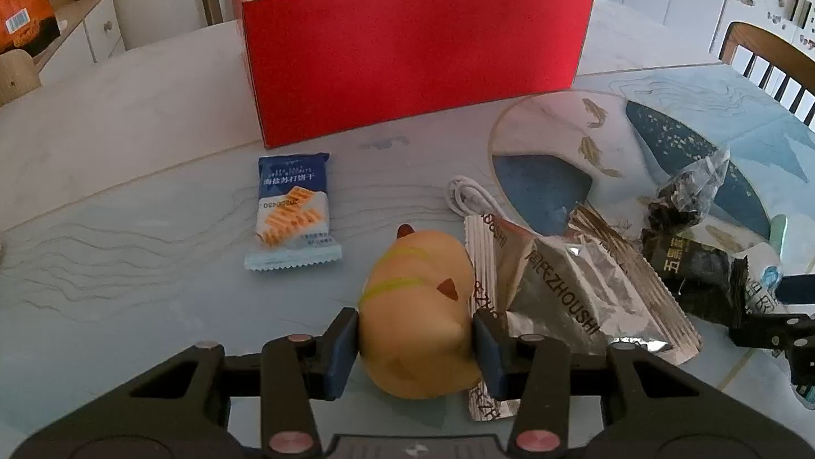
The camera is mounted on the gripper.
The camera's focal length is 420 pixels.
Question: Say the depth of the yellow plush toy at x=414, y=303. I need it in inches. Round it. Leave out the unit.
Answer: 5

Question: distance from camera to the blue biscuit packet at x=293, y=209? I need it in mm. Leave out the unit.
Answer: 218

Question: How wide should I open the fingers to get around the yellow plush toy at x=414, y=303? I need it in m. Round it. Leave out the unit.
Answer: 0.04

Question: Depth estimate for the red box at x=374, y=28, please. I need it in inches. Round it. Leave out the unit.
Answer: 10

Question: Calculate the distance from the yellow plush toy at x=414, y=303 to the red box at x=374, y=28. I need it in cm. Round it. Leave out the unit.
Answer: 19

